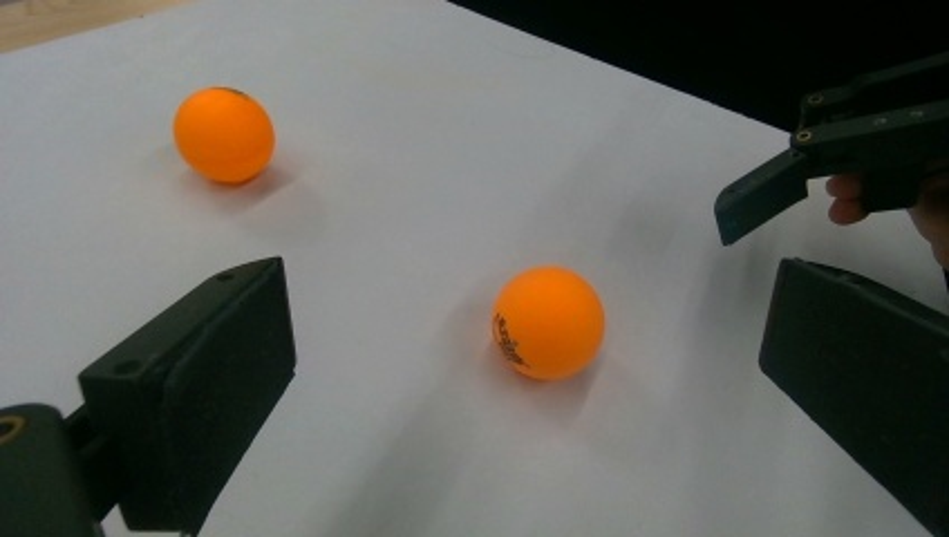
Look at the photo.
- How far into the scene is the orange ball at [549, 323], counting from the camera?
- Its depth is about 6.2 in.
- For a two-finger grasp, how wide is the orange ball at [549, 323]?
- Looks like 1.5 in.
